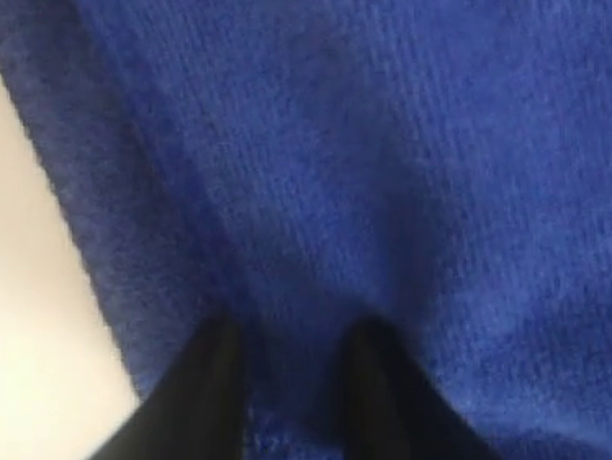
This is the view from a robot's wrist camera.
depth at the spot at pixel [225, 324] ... 11.3 centimeters
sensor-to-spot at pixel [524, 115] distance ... 10.1 centimeters
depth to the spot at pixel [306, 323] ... 11.1 centimeters
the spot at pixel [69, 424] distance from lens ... 13.6 centimeters
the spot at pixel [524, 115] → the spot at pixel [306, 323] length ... 4.0 centimeters
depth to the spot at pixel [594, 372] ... 11.0 centimeters
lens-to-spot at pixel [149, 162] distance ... 10.5 centimeters
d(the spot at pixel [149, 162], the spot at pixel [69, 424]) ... 5.4 centimeters
